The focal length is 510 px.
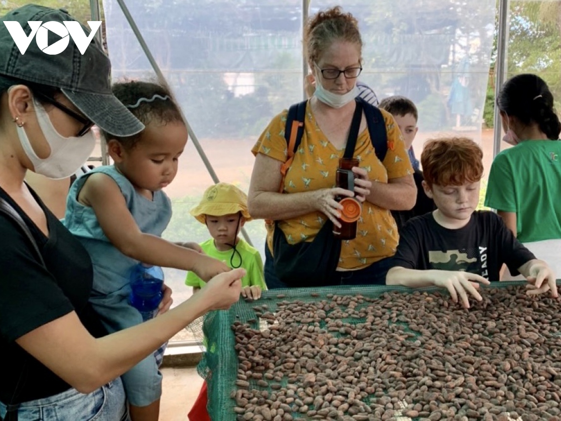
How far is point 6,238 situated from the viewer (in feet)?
2.96

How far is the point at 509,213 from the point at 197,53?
2100 mm

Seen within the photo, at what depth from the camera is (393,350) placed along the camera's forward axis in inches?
55.3

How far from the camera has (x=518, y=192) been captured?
7.67 feet

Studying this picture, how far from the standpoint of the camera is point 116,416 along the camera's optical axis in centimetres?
133

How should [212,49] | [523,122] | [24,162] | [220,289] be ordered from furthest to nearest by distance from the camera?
[212,49], [523,122], [220,289], [24,162]

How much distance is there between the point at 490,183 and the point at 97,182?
180 centimetres

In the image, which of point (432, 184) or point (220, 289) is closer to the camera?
point (220, 289)

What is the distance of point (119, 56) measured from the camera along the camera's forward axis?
3.17m

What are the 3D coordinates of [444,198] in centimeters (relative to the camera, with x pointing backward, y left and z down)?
(-196, -63, -5)

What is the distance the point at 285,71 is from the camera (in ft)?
11.0

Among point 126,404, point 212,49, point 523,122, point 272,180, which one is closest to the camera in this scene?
point 126,404

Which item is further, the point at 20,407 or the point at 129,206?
the point at 129,206

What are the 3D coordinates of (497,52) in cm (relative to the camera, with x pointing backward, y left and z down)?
(-349, -149, -108)

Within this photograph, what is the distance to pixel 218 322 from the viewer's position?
1550mm

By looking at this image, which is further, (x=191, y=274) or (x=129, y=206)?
(x=191, y=274)

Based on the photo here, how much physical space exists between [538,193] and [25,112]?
2169mm

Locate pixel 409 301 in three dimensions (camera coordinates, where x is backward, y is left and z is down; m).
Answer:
(-1.71, -0.43, 0.31)

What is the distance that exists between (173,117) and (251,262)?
1.32 metres

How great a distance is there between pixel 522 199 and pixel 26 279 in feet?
7.05

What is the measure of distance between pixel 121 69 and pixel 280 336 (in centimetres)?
231

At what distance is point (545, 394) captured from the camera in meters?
1.22

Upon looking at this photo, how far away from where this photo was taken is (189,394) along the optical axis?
10.4 ft
